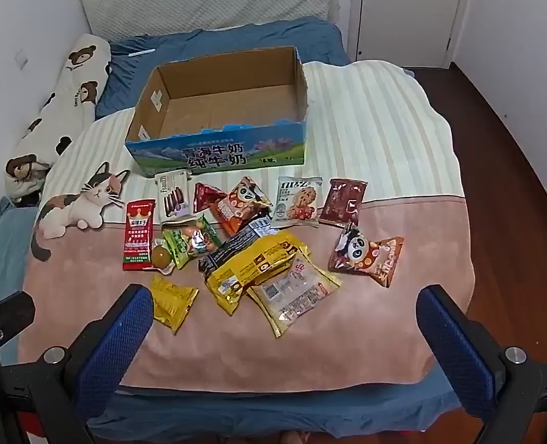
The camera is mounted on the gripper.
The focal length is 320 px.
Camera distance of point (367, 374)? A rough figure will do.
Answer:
approximately 44cm
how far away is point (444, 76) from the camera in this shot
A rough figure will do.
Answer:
approximately 194cm
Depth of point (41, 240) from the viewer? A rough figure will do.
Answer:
approximately 54cm
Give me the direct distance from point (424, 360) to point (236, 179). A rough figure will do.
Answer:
approximately 45cm
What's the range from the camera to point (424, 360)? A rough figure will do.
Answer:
approximately 43cm
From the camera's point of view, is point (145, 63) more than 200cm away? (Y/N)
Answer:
N
